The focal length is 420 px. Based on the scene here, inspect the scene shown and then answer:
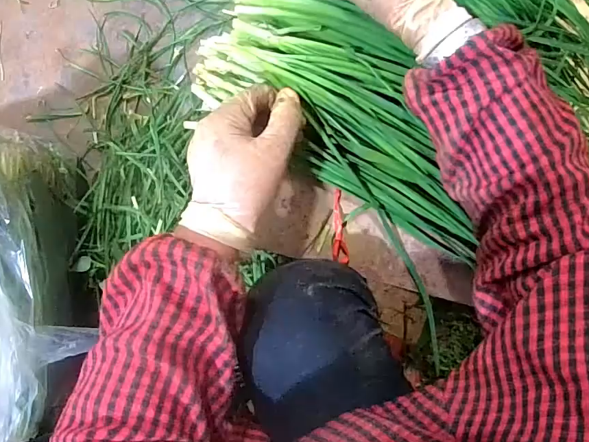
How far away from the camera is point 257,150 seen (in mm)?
289

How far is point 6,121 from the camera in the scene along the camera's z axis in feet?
2.222

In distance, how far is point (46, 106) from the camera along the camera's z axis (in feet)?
2.230

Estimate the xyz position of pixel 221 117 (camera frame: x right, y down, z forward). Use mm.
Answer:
(-51, -75, 292)

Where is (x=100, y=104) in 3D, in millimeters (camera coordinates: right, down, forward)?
(-347, -213, 686)

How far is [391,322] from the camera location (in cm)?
74.9

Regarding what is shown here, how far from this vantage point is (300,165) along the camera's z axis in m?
0.404

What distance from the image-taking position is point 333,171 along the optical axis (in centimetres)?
38.5

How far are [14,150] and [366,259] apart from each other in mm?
475

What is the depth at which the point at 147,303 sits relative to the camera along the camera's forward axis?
0.268 metres

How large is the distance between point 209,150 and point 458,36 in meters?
0.197

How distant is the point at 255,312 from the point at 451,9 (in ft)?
0.886

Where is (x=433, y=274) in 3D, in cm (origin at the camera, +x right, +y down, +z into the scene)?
(14.7, 5.6, 42.4)

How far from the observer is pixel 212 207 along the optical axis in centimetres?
29.1

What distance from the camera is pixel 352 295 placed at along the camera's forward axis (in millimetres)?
334
